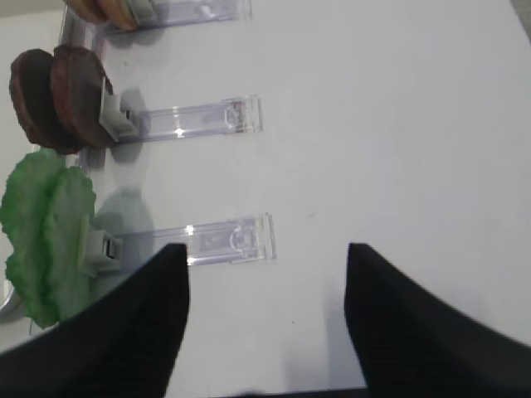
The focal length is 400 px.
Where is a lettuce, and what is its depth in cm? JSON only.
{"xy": [46, 231], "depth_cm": 24.4}
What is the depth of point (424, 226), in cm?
32.8
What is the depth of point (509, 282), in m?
0.30
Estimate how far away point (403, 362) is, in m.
0.08
